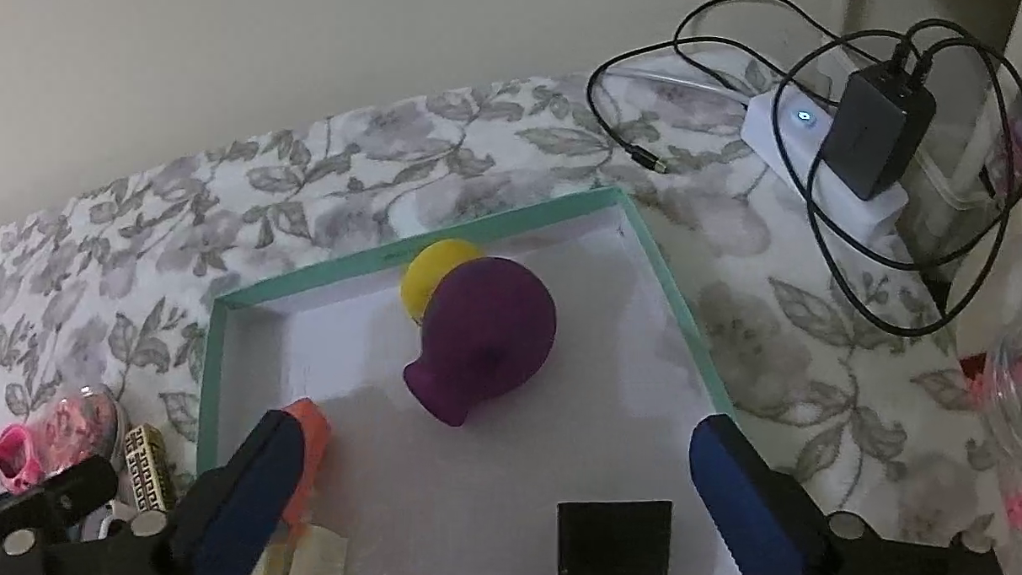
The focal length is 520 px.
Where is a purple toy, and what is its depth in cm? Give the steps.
Location: (490, 320)
Endpoints: (417, 397), (536, 277)
Size in pixels = √((536 - 417)² + (397 - 277)²) = 169 px
Real size ≈ 6.9 cm
Distance = focal length · real size / size in pixels = 520 · 6.9 / 169 = 21.2 cm
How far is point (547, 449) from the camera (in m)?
0.211
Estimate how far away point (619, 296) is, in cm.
25.0
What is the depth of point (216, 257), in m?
0.314
